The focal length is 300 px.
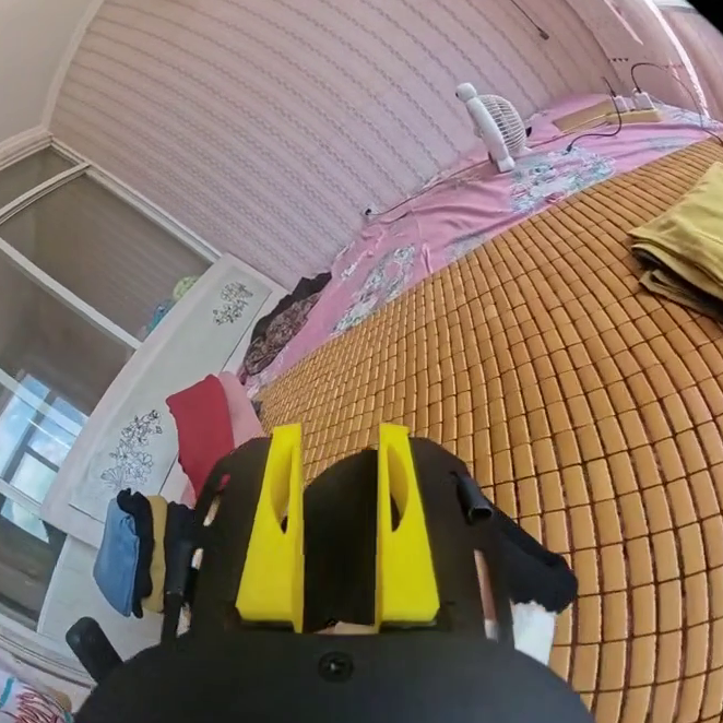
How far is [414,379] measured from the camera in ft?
1.665

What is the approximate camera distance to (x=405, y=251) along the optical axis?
942mm

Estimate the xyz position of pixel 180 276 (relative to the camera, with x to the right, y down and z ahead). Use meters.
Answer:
(-1.128, -0.586, 1.733)

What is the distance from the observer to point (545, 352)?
13.90 inches

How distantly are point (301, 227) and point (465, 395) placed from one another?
5.399 ft

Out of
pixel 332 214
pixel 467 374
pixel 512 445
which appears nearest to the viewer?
pixel 512 445

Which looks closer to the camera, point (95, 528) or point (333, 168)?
point (95, 528)

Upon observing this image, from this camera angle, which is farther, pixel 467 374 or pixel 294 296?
pixel 294 296

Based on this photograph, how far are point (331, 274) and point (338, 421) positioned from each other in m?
1.002

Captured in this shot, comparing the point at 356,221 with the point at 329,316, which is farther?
the point at 356,221

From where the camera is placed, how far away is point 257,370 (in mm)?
1278

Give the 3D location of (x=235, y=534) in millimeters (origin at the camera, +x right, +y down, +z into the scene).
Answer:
(-31, 42, 63)

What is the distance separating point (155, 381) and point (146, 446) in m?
0.304

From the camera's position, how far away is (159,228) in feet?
5.557

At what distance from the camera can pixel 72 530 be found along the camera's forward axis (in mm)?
677

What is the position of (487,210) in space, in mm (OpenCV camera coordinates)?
(328, -405, 733)

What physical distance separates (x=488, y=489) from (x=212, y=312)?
1.655 metres

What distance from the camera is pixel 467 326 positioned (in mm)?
496

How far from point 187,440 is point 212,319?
989 millimetres

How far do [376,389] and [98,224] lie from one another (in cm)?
206.1

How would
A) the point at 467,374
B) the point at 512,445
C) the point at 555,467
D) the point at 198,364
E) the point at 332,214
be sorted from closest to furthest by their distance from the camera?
the point at 555,467 → the point at 512,445 → the point at 467,374 → the point at 198,364 → the point at 332,214

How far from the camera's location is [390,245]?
109.8 cm

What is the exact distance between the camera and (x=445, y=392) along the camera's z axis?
0.441 metres
